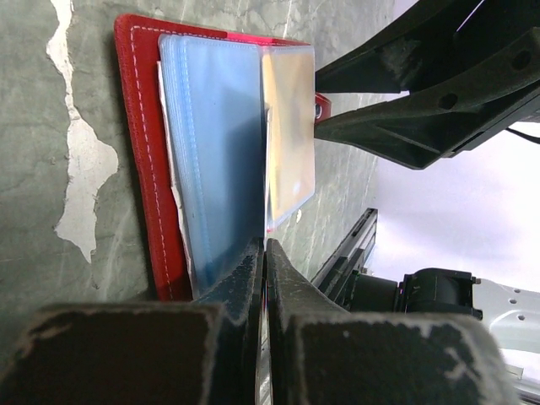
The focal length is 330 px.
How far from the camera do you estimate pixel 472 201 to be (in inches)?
24.00

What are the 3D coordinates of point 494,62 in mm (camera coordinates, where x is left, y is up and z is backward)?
(-104, 65, -150)

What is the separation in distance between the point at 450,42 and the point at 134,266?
0.216 metres

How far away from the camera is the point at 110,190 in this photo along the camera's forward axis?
0.317 feet

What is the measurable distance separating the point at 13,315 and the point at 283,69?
0.145 metres

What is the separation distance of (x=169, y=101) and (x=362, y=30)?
33.9 cm

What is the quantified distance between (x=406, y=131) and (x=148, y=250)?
0.165 metres

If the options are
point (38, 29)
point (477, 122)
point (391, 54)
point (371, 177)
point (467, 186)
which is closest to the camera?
point (38, 29)

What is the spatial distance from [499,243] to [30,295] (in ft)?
2.362

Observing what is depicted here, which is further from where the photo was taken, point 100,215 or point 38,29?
point 100,215

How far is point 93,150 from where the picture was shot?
9.0 centimetres

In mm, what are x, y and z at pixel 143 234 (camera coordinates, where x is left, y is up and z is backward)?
(42, -10, -111)

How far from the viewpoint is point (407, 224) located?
67.6cm

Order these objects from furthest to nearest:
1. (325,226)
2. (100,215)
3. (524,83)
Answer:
(325,226), (524,83), (100,215)

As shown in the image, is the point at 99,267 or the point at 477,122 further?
the point at 477,122

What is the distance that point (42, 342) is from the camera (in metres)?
0.032

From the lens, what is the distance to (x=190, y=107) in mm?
109

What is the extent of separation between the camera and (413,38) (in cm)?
19.3

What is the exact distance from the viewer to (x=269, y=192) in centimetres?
17.0

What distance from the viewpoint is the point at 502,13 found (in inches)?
6.55

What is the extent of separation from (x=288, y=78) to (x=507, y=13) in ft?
0.373

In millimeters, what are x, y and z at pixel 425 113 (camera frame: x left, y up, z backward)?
(-84, 49, -175)
